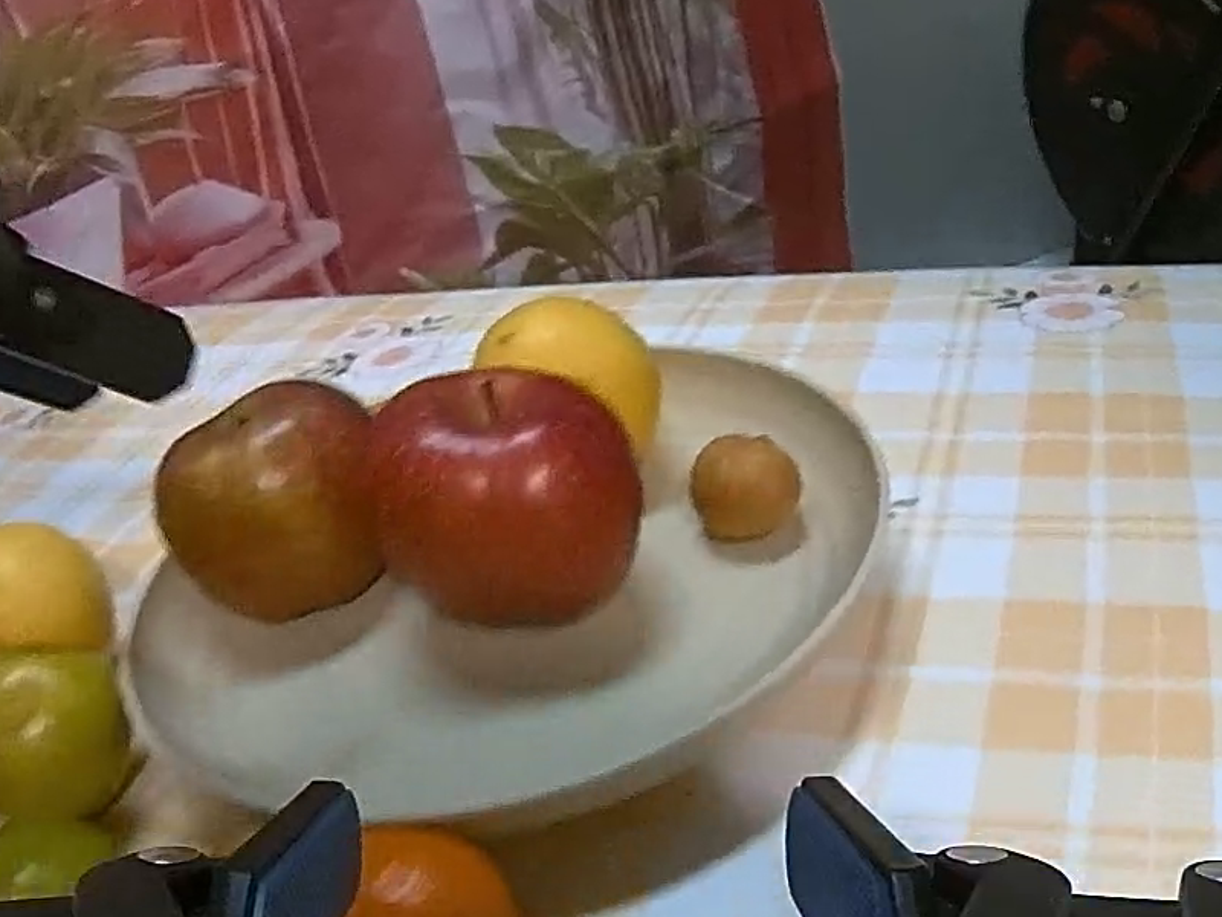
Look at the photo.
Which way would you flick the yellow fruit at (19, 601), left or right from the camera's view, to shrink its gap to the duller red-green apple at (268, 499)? Right
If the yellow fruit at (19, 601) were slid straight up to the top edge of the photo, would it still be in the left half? Yes
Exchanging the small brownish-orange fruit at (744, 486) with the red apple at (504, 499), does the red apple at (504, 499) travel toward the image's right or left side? Right
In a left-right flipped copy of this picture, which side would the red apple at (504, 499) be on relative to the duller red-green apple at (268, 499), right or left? Left
